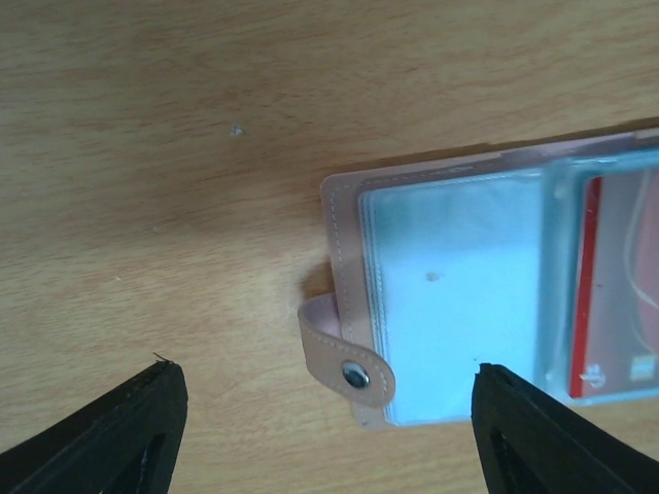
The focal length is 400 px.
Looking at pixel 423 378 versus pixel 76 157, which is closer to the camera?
pixel 76 157

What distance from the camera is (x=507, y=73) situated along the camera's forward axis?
0.403 ft

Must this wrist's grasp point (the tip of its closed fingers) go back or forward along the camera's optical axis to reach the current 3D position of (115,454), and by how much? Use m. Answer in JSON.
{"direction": "back", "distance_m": 0.025}

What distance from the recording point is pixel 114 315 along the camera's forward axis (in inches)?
5.78

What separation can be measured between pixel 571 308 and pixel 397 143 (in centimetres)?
9.0

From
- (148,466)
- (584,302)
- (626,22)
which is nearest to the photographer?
(148,466)

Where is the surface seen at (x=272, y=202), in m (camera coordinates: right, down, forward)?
(-0.018, -0.014, 0.134)

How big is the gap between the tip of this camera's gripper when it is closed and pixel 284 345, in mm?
60

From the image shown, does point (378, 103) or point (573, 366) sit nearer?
point (378, 103)

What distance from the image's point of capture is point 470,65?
0.122 meters

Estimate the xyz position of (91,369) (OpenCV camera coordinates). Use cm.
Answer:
(-9.1, 4.9, 15.4)

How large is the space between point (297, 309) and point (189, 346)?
4.4 cm

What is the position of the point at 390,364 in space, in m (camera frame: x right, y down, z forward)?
(0.025, 0.046, 0.155)

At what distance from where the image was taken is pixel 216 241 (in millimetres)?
138

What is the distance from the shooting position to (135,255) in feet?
0.457

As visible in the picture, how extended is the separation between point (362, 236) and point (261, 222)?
0.115ft

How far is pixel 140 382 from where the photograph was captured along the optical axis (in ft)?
0.266

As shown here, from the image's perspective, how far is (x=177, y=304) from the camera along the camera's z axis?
0.479 feet

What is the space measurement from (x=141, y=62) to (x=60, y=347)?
108 mm

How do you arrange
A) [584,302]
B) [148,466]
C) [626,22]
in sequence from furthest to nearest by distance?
[584,302] → [626,22] → [148,466]

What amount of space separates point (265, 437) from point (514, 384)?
119 mm

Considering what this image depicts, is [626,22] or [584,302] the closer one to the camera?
[626,22]

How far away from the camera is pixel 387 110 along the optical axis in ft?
0.412

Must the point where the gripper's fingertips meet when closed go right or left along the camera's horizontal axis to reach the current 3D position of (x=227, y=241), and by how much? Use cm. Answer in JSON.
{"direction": "left", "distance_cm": 3.5}

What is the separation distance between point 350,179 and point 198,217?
0.053m

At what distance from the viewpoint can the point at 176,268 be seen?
14.1 cm

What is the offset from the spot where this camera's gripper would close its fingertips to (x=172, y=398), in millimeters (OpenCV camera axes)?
(-37, 3, 0)
